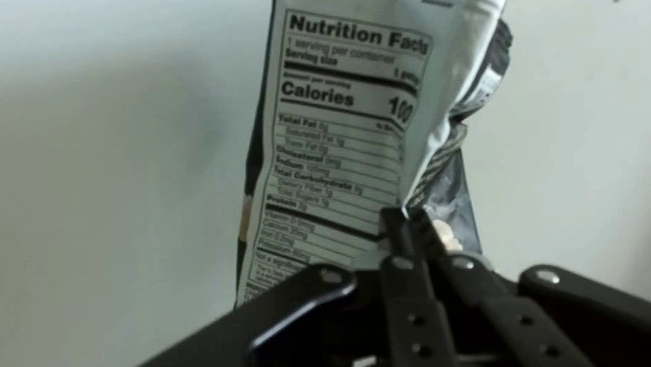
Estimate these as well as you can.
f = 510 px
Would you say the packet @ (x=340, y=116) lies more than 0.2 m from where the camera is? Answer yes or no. no
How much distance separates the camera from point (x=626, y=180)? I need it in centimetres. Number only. 36.1
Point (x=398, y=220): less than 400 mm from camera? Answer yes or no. yes
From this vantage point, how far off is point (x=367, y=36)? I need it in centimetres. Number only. 14.7
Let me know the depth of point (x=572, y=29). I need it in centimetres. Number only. 29.8
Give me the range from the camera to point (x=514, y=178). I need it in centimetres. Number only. 32.0
